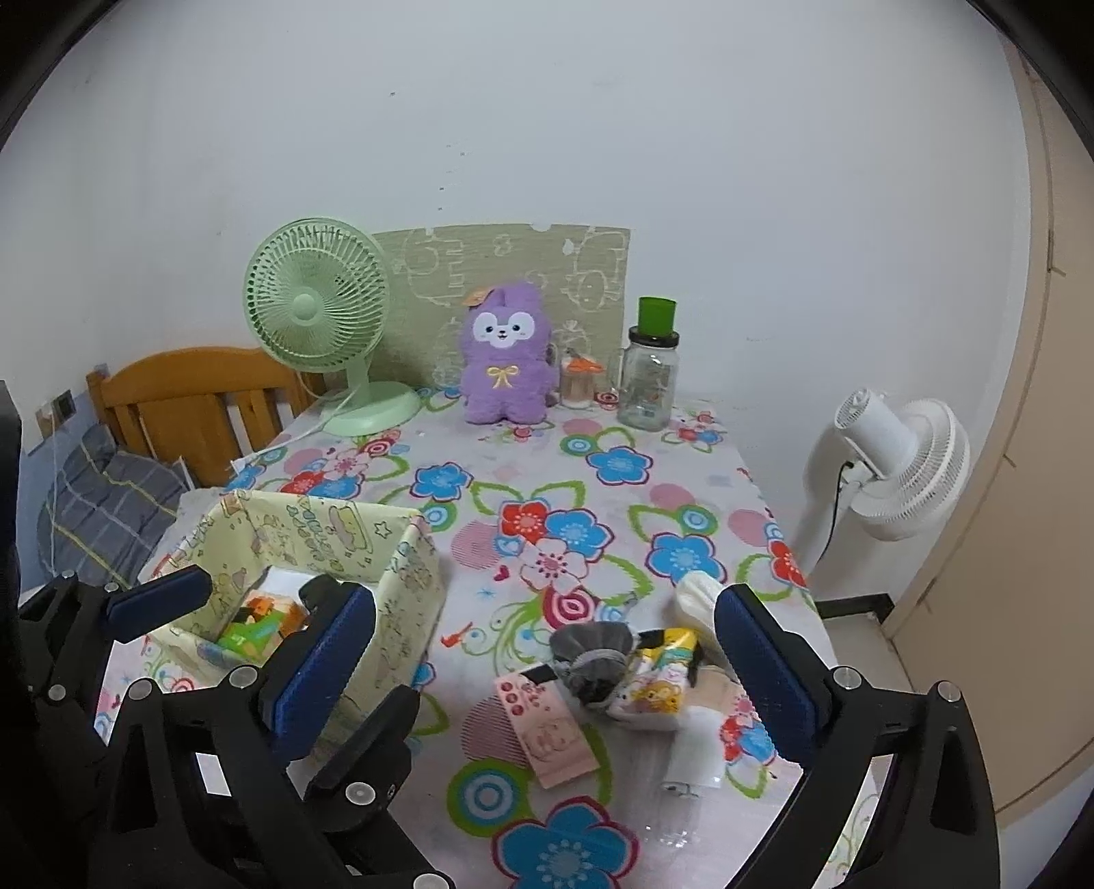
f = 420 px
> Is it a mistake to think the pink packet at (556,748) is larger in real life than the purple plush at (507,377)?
yes
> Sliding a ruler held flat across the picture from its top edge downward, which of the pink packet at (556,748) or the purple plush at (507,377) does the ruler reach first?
the purple plush
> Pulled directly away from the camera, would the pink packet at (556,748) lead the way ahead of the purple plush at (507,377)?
no
